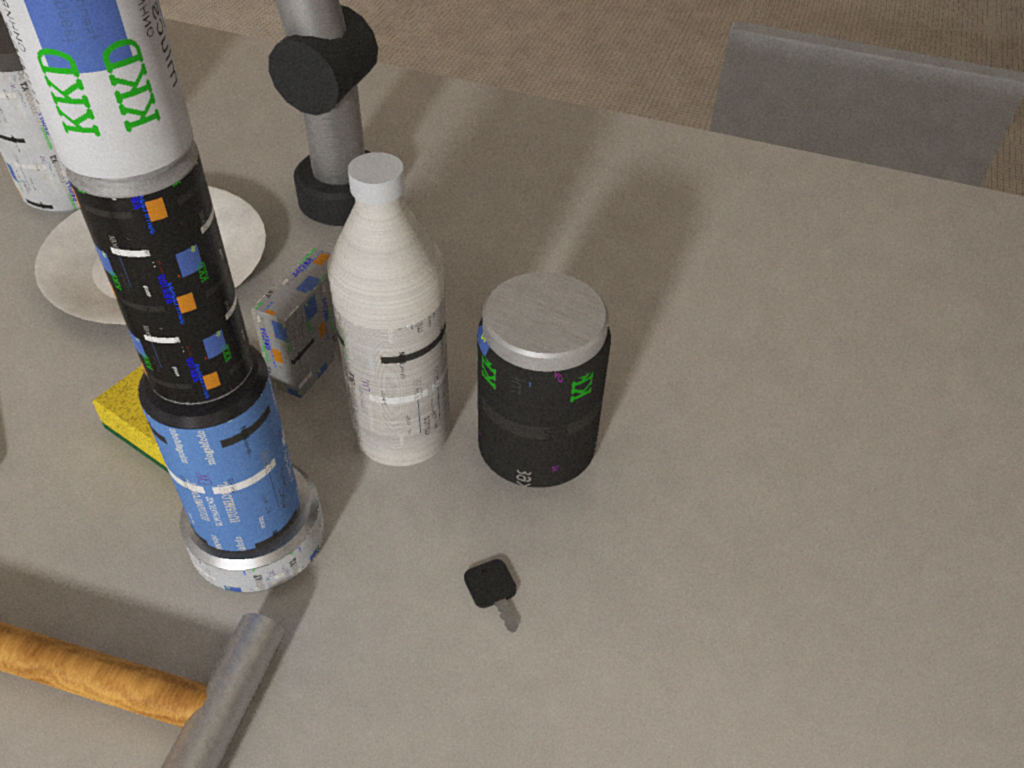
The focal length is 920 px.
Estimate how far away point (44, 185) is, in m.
0.793
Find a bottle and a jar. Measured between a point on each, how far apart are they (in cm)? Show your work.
Bottle: pixel (390, 319), depth ≈ 53.4 cm
Jar: pixel (541, 377), depth ≈ 54.3 cm
Difference in the image plane ≈ 9.5 cm
Depth difference = 54.3 − 53.4 = 0.9 cm
Distance = √(difference in the image plane² + depth difference²) = √(9.5² + 0.9²) = 9.5 cm
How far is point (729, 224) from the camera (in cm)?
83.1
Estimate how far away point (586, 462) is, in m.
0.625
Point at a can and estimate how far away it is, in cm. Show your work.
Position in the image: (228, 461)
Edge pixels: (167, 468), (284, 438)
Size in pixels = √((284 − 167)² + (468 − 438)²) = 121 px
Physical size ≈ 6.2 cm
Distance = focal length × physical size ÷ size in pixels = 920 × 6.2 ÷ 121 = 47.1 cm
